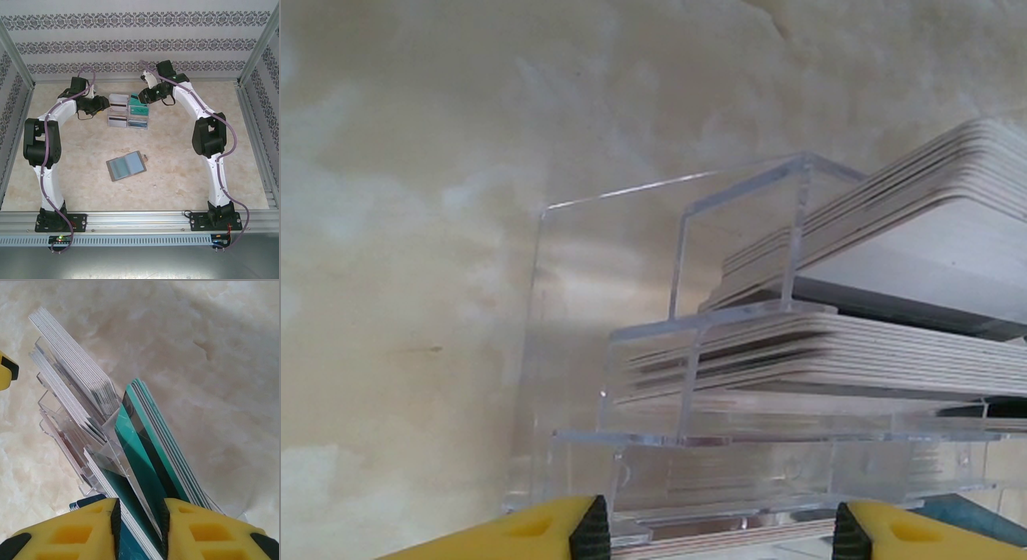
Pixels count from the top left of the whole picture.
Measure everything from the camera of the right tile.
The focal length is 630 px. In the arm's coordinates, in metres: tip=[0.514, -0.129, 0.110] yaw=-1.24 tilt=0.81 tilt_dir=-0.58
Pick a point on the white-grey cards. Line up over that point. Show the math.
White-grey cards: pixel (967, 232)
Going straight down, the gripper lands at: (502, 433)
Error right in the picture ~ 0.023 m
Error up in the picture ~ 0.044 m
Picture right, in the arm's axes = (cos(yaw), sin(yaw)) = (cos(-1.24), sin(-1.24)) = (0.325, -0.946)
Picture up, in the arm's axes = (-sin(yaw), cos(yaw)) = (0.946, 0.325)
Move = error right * picture right + error up * picture up = 0.023 * (0.325, -0.946) + 0.044 * (0.946, 0.325) = (0.049, -0.007) m
Goal = tip + move = (0.514, -0.129) + (0.049, -0.007) = (0.563, -0.136) m
Distance to move = sqrt(0.049**2 + (-0.007)**2) = 0.049 m
Already lined up (within 0.02 m)? 0.049 >= 0.02, so no
